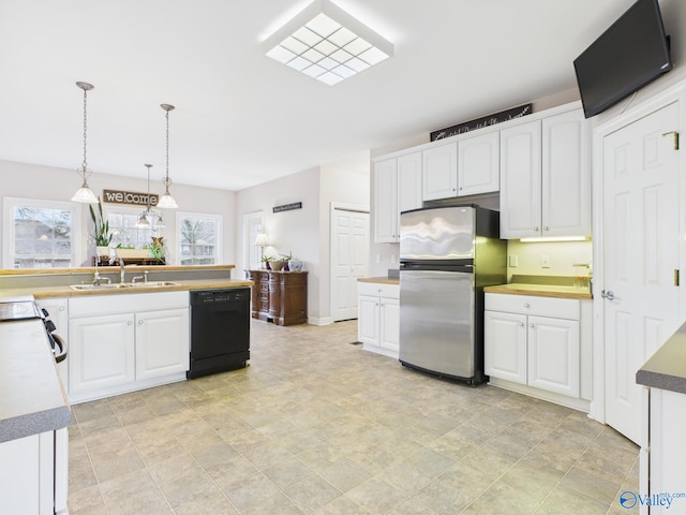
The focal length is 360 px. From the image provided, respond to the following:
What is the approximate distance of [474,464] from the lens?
202cm

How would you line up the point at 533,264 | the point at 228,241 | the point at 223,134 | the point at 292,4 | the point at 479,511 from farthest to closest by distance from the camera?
the point at 228,241 > the point at 223,134 > the point at 533,264 > the point at 292,4 > the point at 479,511

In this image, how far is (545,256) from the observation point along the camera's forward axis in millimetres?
3354

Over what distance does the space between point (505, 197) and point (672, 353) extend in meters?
2.41

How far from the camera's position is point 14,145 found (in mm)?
4969

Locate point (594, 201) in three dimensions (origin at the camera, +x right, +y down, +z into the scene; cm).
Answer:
(181, -40, 260)

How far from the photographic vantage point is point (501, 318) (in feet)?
10.3

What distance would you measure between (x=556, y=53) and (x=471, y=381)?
2689 millimetres

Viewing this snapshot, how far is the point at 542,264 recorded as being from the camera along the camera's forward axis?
337cm

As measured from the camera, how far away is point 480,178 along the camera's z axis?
347 cm

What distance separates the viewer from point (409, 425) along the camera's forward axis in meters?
2.47

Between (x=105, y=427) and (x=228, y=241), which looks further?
(x=228, y=241)

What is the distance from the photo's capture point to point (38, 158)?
18.4ft

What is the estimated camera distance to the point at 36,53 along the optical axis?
8.82ft

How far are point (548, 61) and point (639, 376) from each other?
2.72 meters

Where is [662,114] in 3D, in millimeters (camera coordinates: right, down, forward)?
(1774, -793, 2006)

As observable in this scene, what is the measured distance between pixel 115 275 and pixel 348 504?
306 cm

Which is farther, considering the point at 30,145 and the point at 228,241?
the point at 228,241

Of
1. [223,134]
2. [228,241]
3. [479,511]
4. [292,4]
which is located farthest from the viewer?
[228,241]

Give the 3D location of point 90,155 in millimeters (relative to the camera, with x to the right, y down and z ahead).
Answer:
(-3783, -1534, 5422)

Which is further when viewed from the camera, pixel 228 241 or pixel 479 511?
pixel 228 241

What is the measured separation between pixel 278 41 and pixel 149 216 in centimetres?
580

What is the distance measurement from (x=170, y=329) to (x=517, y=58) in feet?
11.9
